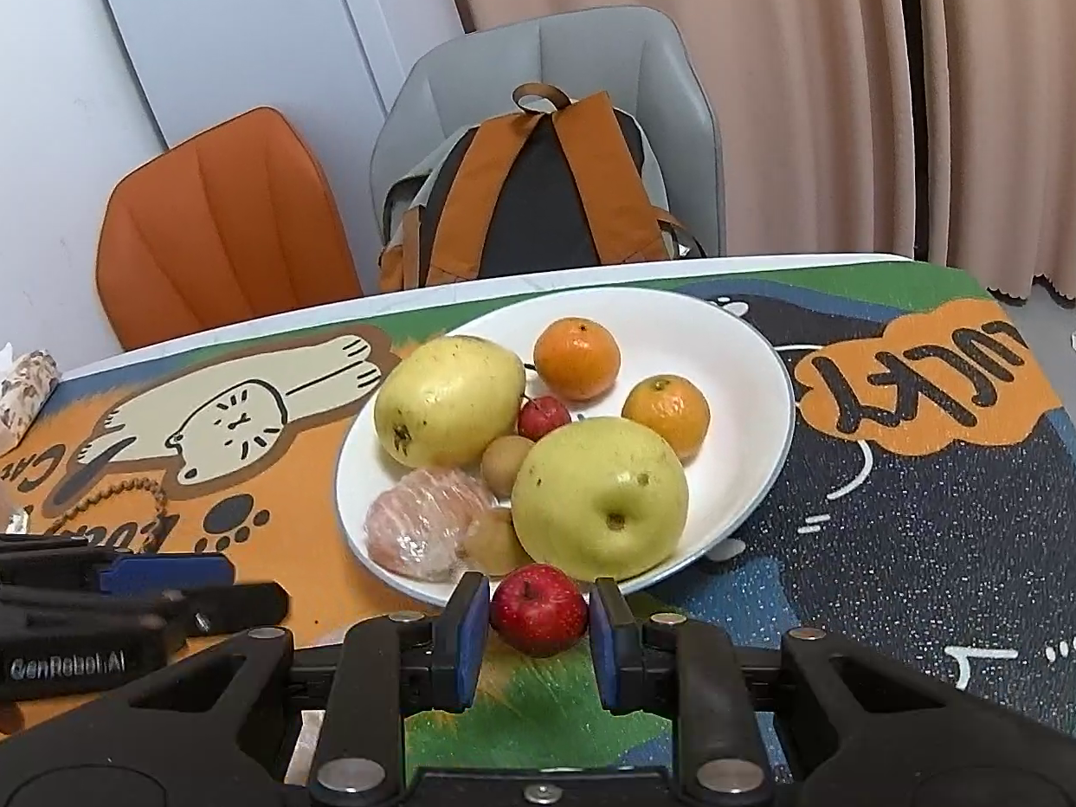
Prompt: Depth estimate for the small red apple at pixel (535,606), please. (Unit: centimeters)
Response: About 12.8 centimeters.

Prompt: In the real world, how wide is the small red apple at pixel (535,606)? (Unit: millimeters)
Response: About 18 millimeters.

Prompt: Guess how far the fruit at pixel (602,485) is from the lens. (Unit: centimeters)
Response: About 20.5 centimeters.

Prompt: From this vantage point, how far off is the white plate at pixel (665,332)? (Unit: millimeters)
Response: About 328 millimeters.

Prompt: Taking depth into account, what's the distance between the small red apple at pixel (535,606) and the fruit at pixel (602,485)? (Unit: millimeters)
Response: About 82 millimeters.

